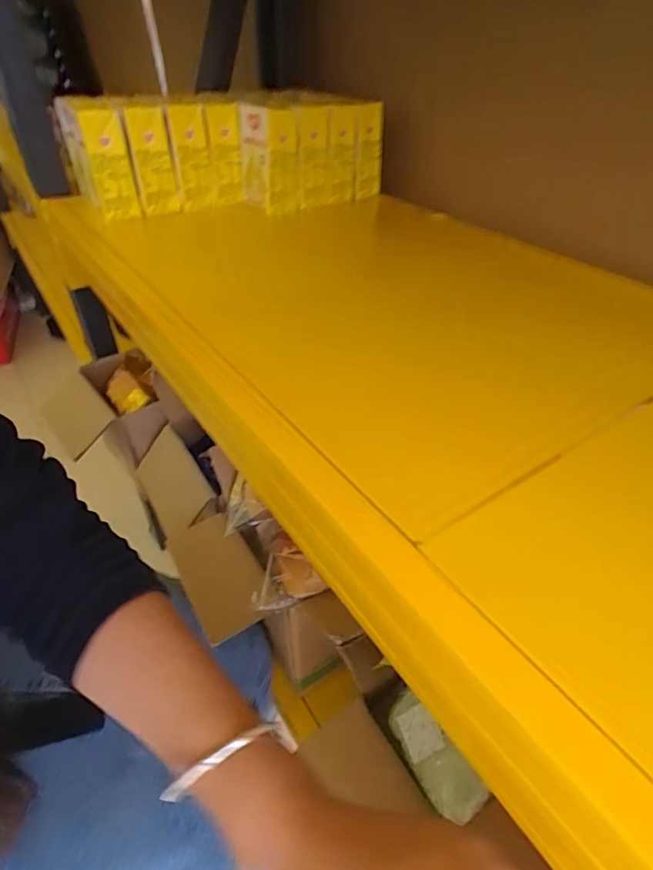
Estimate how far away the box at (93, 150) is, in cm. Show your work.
Edge pixels: (83, 97), (114, 218)
True span ≈ 14.3 cm
Span in the image = √((114 − 83)² + (218 − 97)²) = 125 px
Focal length ≈ 470 px
Depth = focal length × true span / span in the image = 470 × 14.3 / 125 = 53.8 cm
